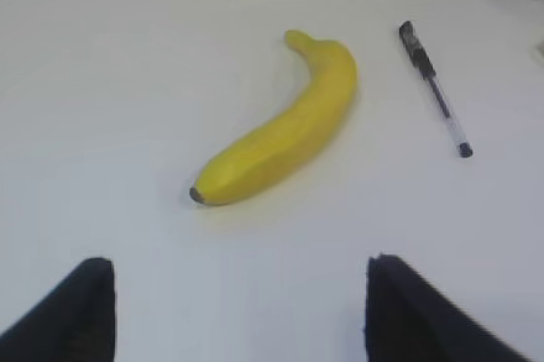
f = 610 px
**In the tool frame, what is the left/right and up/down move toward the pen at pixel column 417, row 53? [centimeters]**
Go 15.6 cm right and 4.8 cm down.

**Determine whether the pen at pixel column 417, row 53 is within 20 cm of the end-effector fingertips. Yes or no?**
No.

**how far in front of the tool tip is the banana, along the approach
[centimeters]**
Estimated 29.0 cm.

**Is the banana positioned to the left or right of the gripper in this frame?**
Right, that's it.

